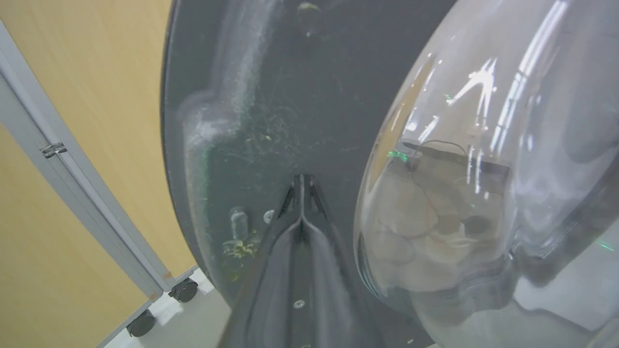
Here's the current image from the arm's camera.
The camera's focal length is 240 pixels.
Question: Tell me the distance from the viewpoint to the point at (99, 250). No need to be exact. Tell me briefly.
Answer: 0.53 m, roughly.

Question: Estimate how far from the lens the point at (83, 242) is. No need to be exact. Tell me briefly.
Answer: Its depth is about 0.51 m.

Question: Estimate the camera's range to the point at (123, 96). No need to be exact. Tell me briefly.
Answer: The point at (123, 96) sits about 0.48 m away.

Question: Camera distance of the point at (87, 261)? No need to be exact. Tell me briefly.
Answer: Around 0.52 m.

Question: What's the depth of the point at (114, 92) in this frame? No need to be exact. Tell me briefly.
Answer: The point at (114, 92) sits about 0.47 m away.

